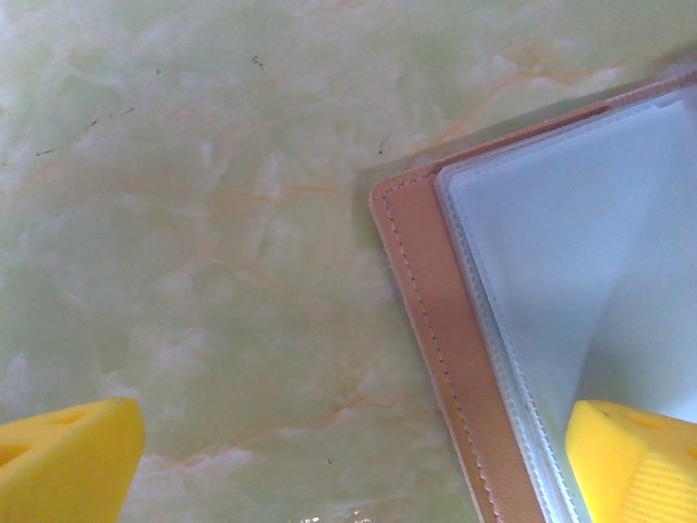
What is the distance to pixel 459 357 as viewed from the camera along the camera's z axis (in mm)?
104

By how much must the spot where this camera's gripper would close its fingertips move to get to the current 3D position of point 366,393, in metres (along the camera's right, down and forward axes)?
(0.003, 0.004, 0.013)

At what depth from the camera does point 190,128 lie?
0.118 meters

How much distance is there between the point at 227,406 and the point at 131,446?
26 mm

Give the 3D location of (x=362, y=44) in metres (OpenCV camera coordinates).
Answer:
(0.004, -0.058, 0.114)

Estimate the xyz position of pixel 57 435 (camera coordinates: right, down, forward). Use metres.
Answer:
(-0.050, 0.030, 0.072)

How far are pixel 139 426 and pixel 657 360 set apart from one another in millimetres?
118

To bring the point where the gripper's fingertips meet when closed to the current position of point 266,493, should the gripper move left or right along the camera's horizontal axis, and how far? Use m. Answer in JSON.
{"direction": "left", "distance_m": 0.022}

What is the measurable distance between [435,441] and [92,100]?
5.24 inches

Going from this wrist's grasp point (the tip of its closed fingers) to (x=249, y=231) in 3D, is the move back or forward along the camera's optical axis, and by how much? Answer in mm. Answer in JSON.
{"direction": "forward", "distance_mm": 19}

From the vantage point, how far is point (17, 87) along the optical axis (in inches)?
4.96

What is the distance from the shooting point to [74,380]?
11.8cm

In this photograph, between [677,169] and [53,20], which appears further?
[53,20]

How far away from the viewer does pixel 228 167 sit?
11.6 cm

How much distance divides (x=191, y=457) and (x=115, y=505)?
0.028 metres

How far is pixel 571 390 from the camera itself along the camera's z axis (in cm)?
9.9

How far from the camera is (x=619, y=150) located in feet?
0.331

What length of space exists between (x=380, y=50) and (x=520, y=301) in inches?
2.91

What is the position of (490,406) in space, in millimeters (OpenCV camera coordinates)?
(34, 35, 103)

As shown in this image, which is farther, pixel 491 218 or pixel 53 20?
pixel 53 20

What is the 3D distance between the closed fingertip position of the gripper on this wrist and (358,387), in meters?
0.013

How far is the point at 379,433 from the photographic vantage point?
0.107m

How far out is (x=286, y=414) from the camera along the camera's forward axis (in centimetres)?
11.0

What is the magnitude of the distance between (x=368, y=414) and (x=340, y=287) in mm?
33
